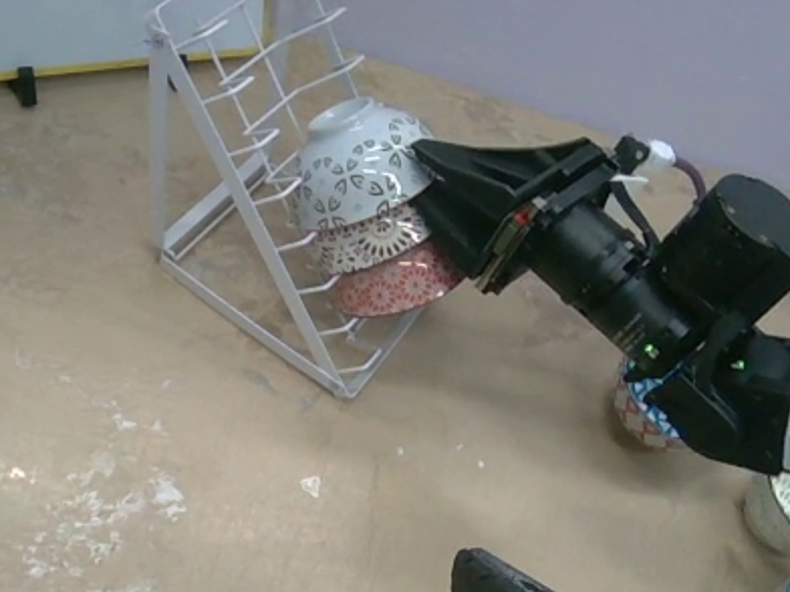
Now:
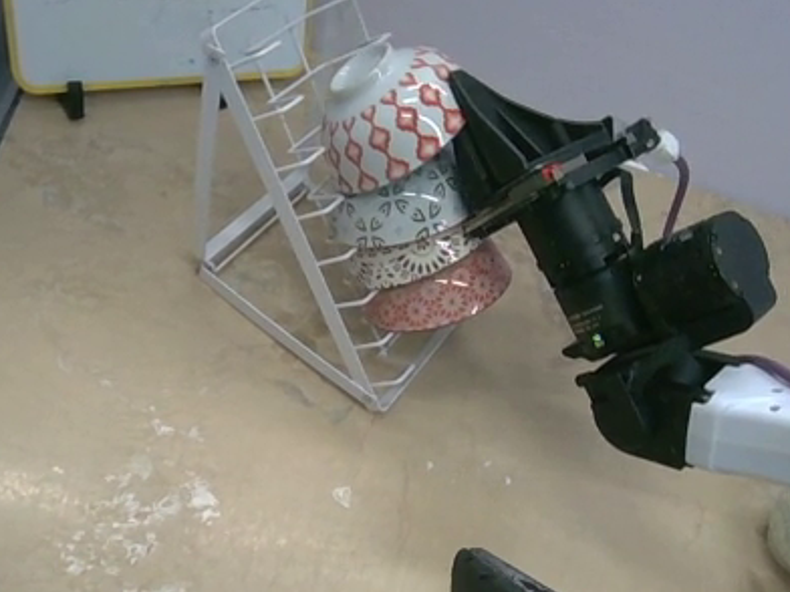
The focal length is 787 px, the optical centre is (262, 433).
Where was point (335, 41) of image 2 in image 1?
[291, 17]
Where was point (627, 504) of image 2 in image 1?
[602, 483]
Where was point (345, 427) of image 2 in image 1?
[313, 415]
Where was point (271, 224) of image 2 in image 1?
[231, 210]
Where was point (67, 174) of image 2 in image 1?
[21, 163]
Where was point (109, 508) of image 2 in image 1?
[71, 507]
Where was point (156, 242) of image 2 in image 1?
[114, 231]
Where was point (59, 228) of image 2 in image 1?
[14, 220]
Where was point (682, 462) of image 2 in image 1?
moved
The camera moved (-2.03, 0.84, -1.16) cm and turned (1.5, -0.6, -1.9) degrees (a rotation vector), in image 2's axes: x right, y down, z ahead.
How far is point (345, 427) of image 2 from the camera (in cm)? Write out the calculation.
Same point in image 1: (313, 415)
Lens distortion: small
Corrected for the turn = (313, 415) rotated by (-1.5, 0.6, 1.9) degrees = (321, 437)
Shift in x = 321 - 345 = -24 px
Pixels from centre = 321 - 262 = 59 px
Depth = (focal length × move right - pixels from centre × move ahead) / shift = (787 × (-2.03) - 59 × (-1.16)) / (-24) = (-1597.61 - (-68.44)) / (-24) = -1529.17 / (-24) = 63.7 cm
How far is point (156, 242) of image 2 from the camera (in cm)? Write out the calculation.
Same point in image 1: (114, 231)
Lens distortion: small
Corrected for the turn = (114, 231) rotated by (-1.5, 0.6, 1.9) degrees = (130, 249)
Shift in x = 130 - 156 = -26 px
Pixels from centre = 130 - 262 = -132 px
Depth = (focal length × move right - pixels from centre × move ahead) / shift = (787 × (-2.03) - (-132) × (-1.16)) / (-26) = (-1597.61 - 153.12) / (-26) = -1750.73 / (-26) = 67.3 cm
